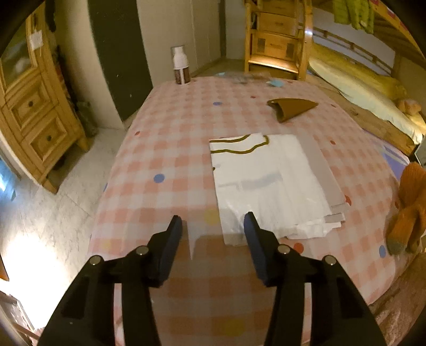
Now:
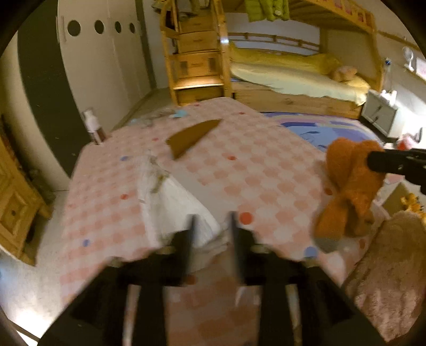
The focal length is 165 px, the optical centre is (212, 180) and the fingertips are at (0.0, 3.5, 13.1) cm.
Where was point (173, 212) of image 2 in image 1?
[289, 170]
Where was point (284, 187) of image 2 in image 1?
[370, 187]
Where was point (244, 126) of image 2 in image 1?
[338, 119]
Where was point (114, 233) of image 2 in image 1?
[204, 175]
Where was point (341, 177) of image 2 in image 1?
[409, 196]
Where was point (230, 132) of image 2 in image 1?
[327, 119]
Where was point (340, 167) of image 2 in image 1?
[411, 186]
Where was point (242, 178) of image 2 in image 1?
[342, 164]
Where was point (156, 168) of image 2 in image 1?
[260, 123]
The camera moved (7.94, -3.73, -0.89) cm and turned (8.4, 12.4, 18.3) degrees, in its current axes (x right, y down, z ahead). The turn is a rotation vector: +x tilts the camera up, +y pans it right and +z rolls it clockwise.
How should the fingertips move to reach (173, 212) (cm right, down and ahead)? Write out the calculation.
Match in image 1: (289, 170)
Lens distortion: too large to triangulate
Estimated depth ≈ 17.1 cm
Right of the camera ≈ -4.2 cm
Down from the camera ≈ 3.5 cm
Offset = (right, down, depth) - fingertips = (-4.2, 3.5, 17.1) - (0.0, 3.5, 13.1) = (-4.2, 0.0, 4.0) cm
If I closed now, would that point be between the fingertips? no
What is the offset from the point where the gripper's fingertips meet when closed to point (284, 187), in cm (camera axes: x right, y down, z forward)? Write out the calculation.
Match in image 1: (370, 187)
Lens distortion: too large to triangulate
Estimated depth ≈ 18.7 cm
Right of the camera ≈ 8.8 cm
Down from the camera ≈ 0.9 cm
Offset = (right, down, depth) - fingertips = (8.8, 0.9, 18.7) - (0.0, 3.5, 13.1) = (8.8, -2.6, 5.6) cm
If I closed now, would that point be between the fingertips? no
